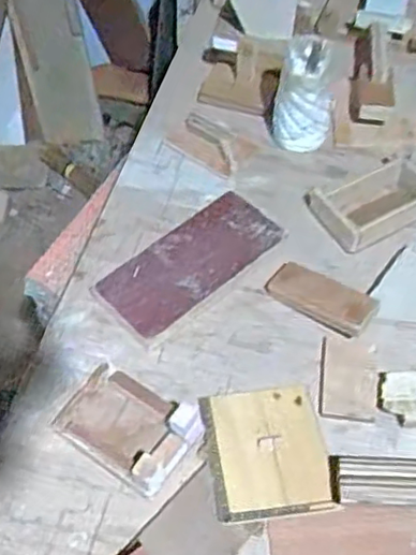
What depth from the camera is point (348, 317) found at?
0.639 metres

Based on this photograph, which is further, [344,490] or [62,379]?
[62,379]

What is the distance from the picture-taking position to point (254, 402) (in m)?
0.603

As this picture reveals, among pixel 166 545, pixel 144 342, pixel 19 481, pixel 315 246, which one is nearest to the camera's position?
pixel 166 545

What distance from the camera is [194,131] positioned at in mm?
830

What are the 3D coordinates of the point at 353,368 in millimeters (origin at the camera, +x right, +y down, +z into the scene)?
(137, 86, 628)

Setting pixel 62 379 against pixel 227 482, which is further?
pixel 62 379

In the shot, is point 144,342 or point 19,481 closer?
point 19,481

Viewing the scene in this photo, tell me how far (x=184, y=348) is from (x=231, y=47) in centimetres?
41.2

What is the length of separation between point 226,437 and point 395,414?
0.504 ft

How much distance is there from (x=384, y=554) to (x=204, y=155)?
19.22 inches

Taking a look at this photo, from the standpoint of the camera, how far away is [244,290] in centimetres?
68.9

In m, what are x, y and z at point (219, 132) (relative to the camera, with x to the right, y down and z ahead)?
(0.014, -0.173, 0.830)

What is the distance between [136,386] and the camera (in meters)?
0.599

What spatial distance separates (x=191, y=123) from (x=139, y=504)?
47.2 cm

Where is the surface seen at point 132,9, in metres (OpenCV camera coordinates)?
(-0.213, -0.751, 1.973)

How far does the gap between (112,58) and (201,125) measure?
54.67 inches

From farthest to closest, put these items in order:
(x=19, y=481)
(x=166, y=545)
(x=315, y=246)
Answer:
(x=315, y=246) > (x=19, y=481) > (x=166, y=545)

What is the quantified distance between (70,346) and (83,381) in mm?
49

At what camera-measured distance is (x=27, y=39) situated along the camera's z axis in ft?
6.269

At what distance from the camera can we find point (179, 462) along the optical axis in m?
0.568

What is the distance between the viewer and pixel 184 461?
56.9cm

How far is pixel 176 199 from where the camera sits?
78.1 centimetres
